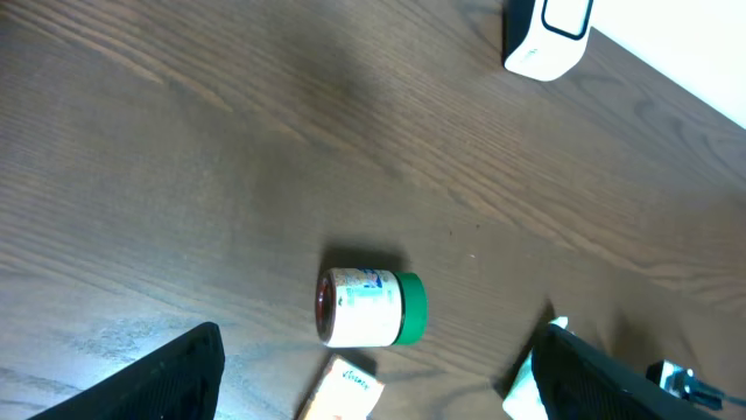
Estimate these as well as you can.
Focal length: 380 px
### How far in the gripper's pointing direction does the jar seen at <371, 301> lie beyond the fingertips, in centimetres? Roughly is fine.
Approximately 17 cm.

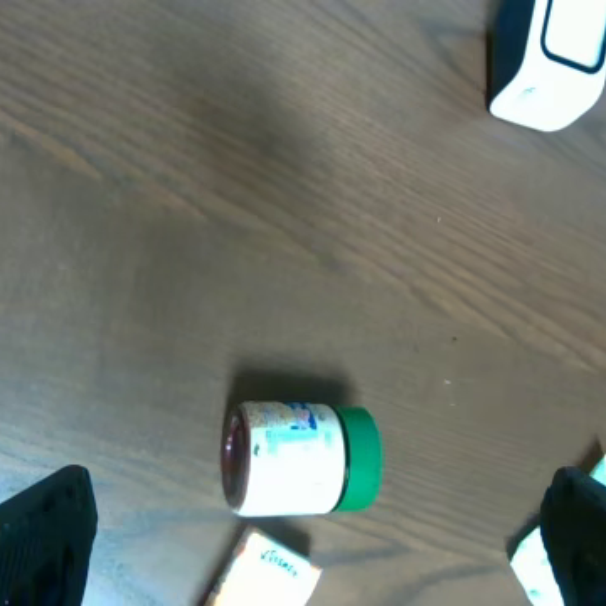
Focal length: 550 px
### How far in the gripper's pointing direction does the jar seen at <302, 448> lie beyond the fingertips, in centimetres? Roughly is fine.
Approximately 17 cm.

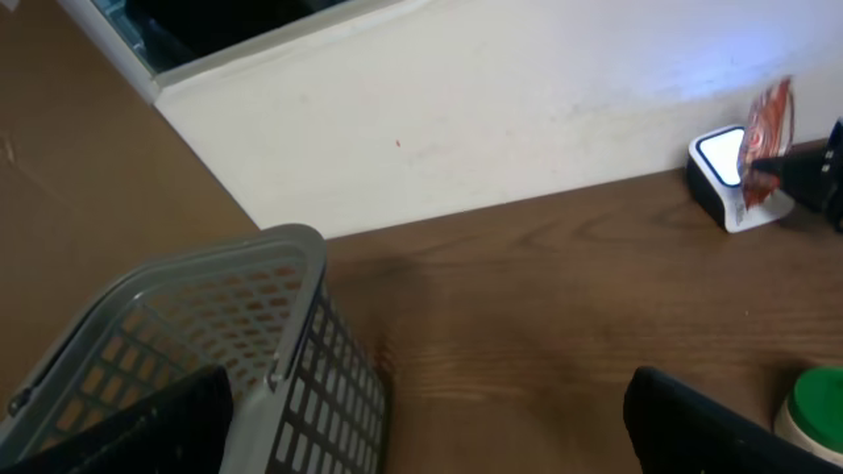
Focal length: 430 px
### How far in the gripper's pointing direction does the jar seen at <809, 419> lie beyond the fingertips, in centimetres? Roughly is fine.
Approximately 17 cm.

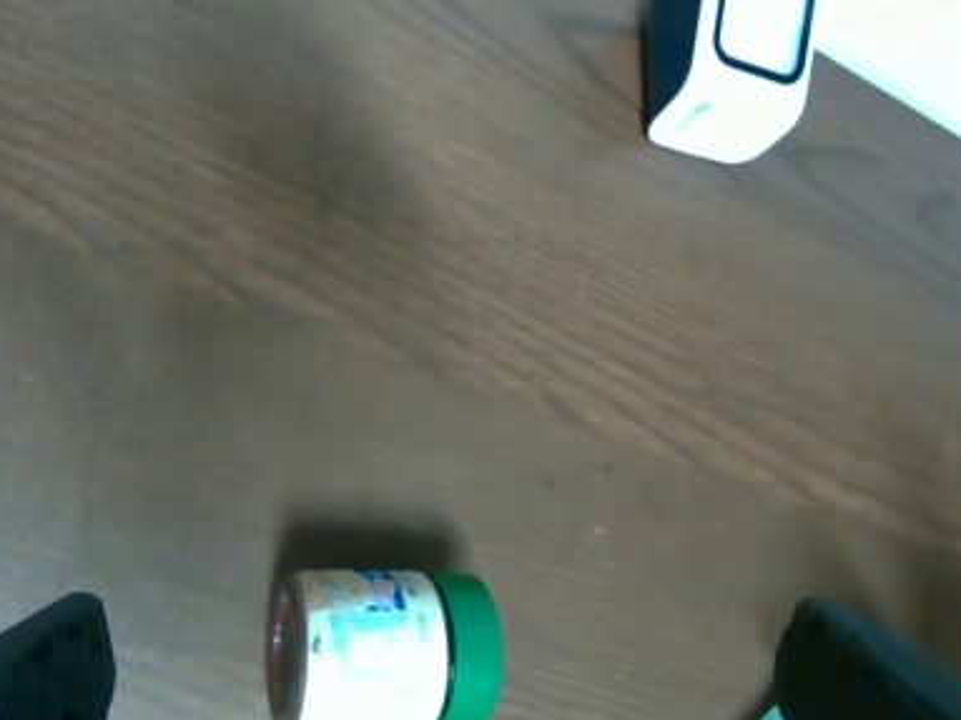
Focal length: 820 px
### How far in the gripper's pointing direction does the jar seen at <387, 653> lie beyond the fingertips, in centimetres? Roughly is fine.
Approximately 16 cm.

